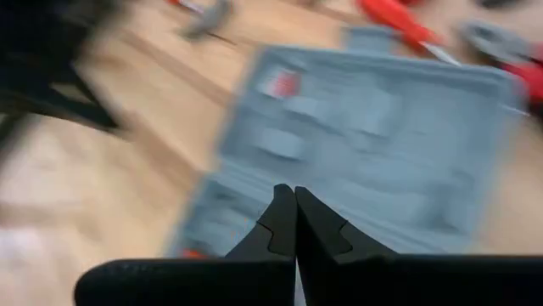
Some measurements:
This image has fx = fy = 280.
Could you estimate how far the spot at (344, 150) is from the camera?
Approx. 9.1 inches.
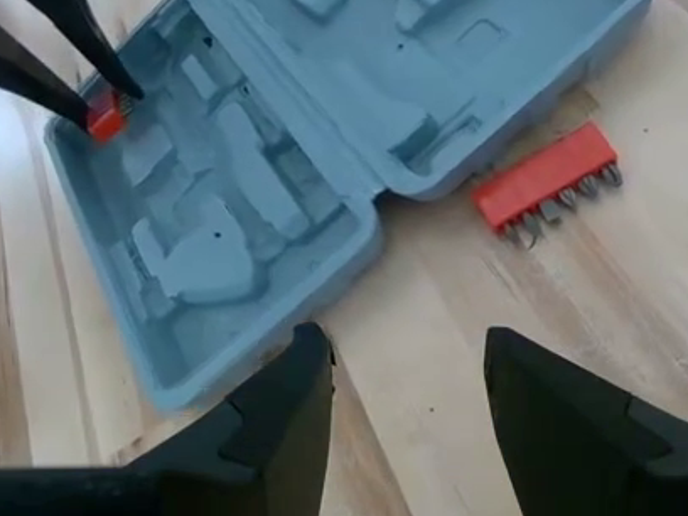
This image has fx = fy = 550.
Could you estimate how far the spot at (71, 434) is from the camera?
Approx. 10.8 inches.
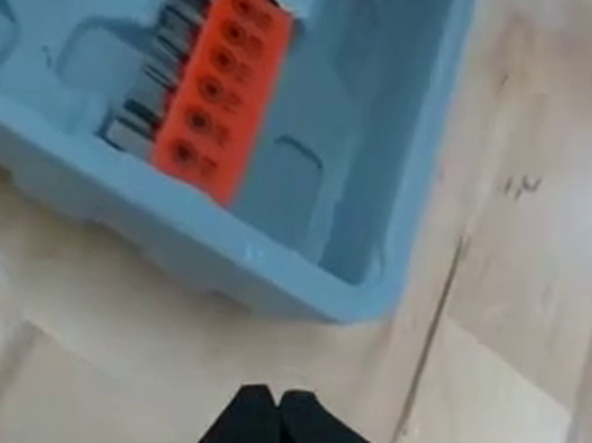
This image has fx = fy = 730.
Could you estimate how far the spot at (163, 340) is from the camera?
Approx. 5.2 inches.
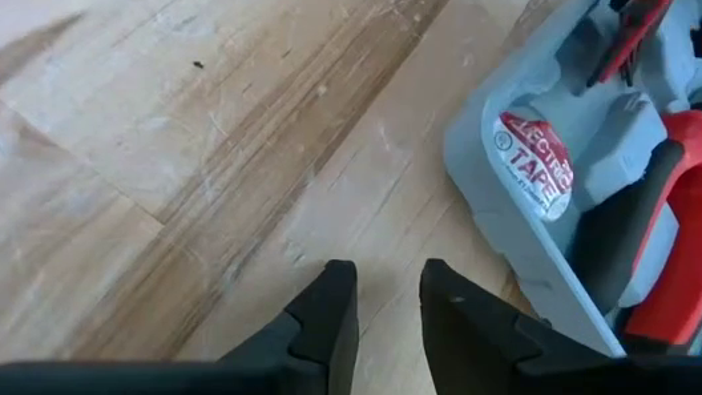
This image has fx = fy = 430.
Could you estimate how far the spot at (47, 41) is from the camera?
Approx. 3.2 inches.
